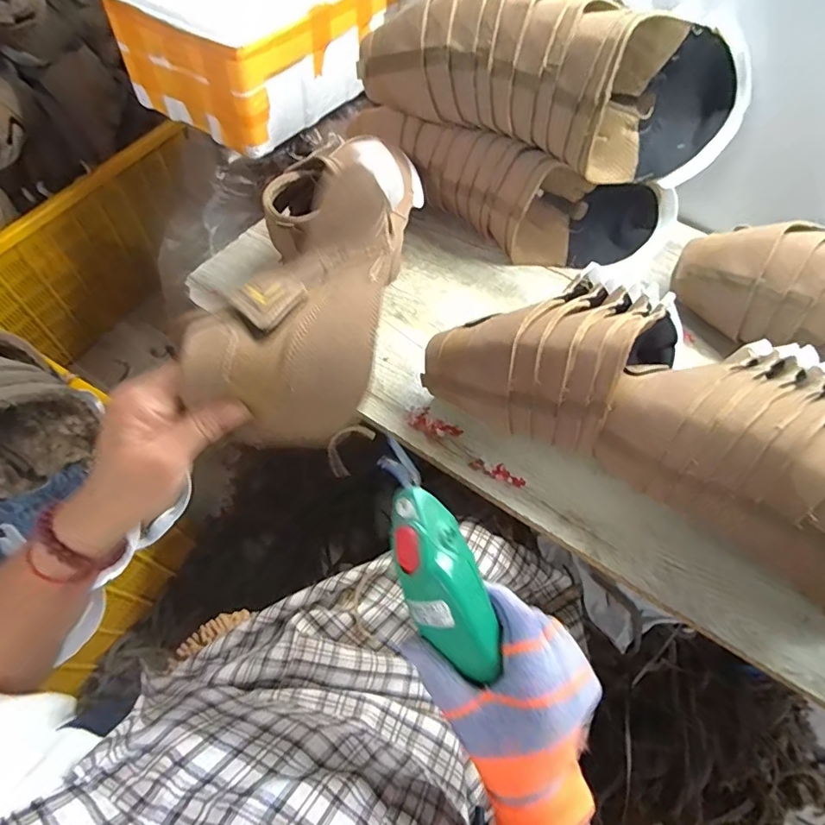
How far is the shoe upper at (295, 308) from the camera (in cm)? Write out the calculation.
Edge pixels: (360, 136), (265, 446)
Physical size ≈ 22.2 cm
Apparent size = √((360 − 265)² + (446 − 136)²) = 324 px
Focal length ≈ 500 px
Depth = focal length × physical size / apparent size = 500 × 22.2 / 324 = 34.3 cm
